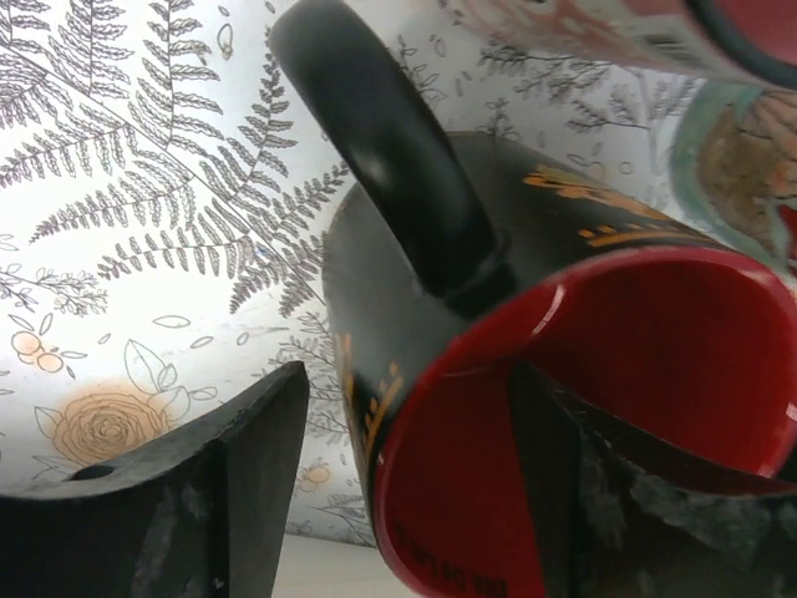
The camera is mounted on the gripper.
If this image loads line by line from the top down, which of the handle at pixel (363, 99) or the mug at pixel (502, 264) appears on screen first?
Options: the mug | the handle
the handle
Suppose wrapping paper unrolled sideways across the frame reached the mug first and the handle second. Which edge, left or right, did it start at?
Options: right | left
right
Poking the mug so it drifts toward the handle: right or left side, as the camera sees it?
Options: left | right
right
